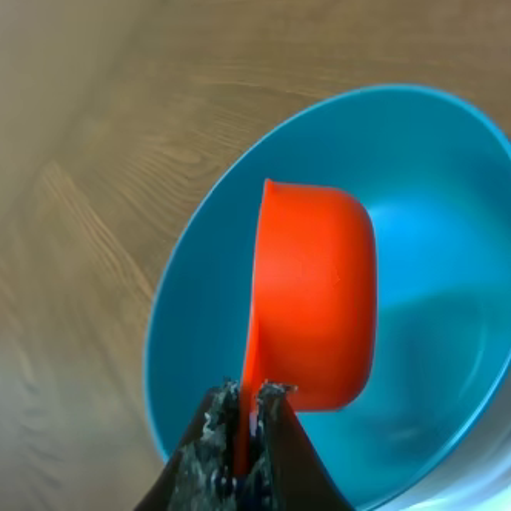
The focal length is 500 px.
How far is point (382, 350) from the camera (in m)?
0.22
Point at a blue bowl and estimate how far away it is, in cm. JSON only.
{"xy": [393, 142], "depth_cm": 21.9}
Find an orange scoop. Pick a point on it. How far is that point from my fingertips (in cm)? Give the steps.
Where the fingertips would meet: pixel (256, 415), depth ≈ 9.5 cm
Orange scoop: pixel (311, 320), depth ≈ 11.1 cm
Forward = object depth - fingertip depth = 11.1 - 9.5 = 1.6 cm
Right of the fingertips ≈ 1.2 cm
Down from the fingertips ≈ -1.5 cm
Total distance = √(forward² + right² + down²) = √(1.6² + 1.2² + (-1.5)²) = 2.5 cm
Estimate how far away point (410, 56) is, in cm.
37.0
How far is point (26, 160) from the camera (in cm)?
88.1
